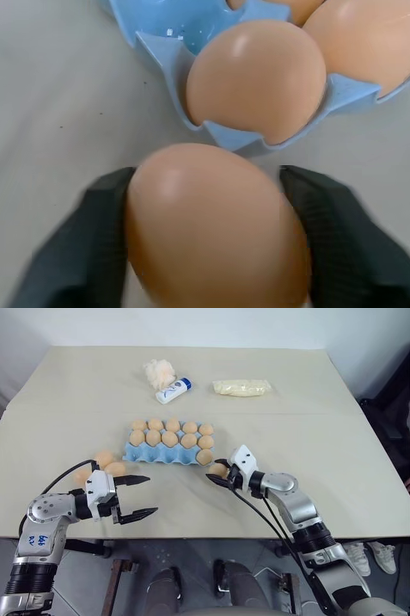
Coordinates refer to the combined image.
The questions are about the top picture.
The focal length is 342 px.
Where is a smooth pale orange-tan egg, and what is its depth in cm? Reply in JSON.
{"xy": [218, 246], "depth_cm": 7.0}
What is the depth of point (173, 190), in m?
0.077
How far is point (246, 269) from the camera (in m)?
0.069
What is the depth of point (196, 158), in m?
0.083
